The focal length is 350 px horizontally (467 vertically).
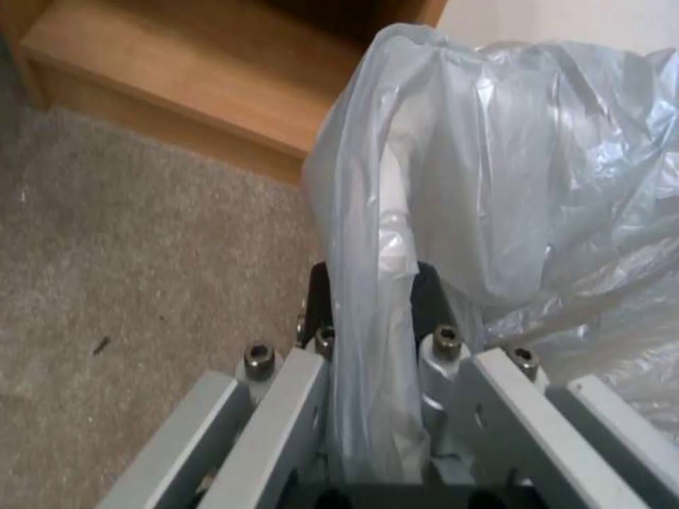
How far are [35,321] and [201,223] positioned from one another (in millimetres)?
165

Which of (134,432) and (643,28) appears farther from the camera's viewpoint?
(643,28)

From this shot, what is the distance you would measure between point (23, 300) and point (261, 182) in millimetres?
252

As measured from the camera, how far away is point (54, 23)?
36.1 centimetres

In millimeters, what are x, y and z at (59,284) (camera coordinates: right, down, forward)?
(-272, 23, 329)

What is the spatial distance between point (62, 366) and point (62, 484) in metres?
0.07

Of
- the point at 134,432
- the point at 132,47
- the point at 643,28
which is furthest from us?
the point at 643,28

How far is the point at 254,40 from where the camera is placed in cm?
45.1

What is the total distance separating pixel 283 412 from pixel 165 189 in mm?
387

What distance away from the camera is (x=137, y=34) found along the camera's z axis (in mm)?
392

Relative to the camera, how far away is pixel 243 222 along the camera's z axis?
418 mm

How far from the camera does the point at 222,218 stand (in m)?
0.41

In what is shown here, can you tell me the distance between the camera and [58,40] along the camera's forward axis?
1.166 ft

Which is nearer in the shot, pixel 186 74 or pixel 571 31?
pixel 186 74

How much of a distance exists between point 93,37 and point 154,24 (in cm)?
6.5

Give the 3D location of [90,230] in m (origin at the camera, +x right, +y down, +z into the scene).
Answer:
(-0.262, -0.017, 0.357)

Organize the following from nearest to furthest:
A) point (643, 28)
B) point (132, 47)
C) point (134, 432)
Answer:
point (134, 432)
point (132, 47)
point (643, 28)

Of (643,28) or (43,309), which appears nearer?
(43,309)

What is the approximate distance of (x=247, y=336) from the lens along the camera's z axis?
0.37 m

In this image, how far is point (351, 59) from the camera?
503 millimetres

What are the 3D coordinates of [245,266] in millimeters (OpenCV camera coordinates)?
(-110, 12, 398)

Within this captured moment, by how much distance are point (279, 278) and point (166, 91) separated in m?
0.20

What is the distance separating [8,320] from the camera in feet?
1.00
